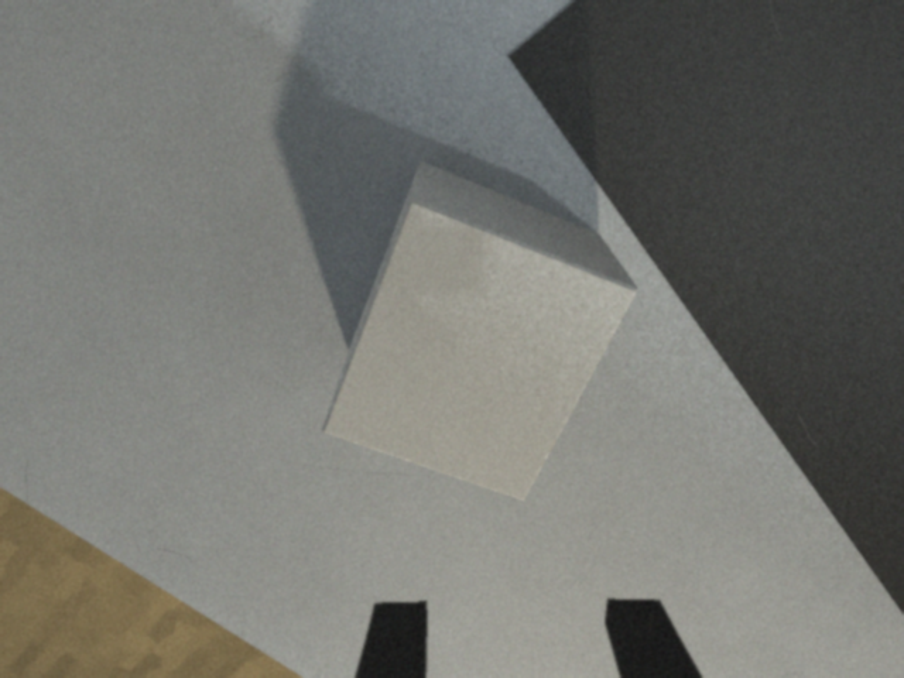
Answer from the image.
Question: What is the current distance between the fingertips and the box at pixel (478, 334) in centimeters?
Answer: Close to 6.7 centimetres.

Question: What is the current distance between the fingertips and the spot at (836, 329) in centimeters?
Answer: Close to 15.3 centimetres.

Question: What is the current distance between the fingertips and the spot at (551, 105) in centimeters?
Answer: Close to 13.0 centimetres.

